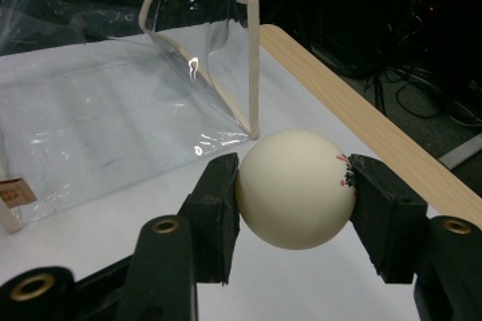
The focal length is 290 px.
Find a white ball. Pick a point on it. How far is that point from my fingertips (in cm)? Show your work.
Where the fingertips would meet: pixel (293, 177), depth: about 11.2 cm
White ball: pixel (295, 190), depth: about 8.3 cm
Ahead = object depth - fingertip depth = 8.3 - 11.2 = -2.9 cm
Right of the fingertips: about -0.2 cm
Down from the fingertips: about 0.2 cm
Total distance = sqrt(ahead^2 + right^2 + down^2) = sqrt((-2.9)^2 + (-0.2)^2 + 0.2^2) = 2.9 cm
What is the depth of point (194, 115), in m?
0.364
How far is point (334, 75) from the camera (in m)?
0.505
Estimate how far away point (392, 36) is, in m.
1.572
